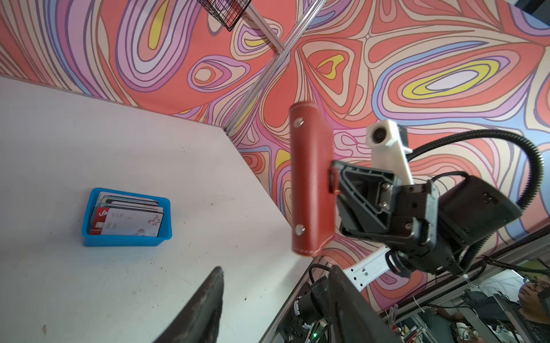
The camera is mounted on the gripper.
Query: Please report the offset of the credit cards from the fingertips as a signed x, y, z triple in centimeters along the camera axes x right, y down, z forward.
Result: (-26.5, 3.6, 24.8)
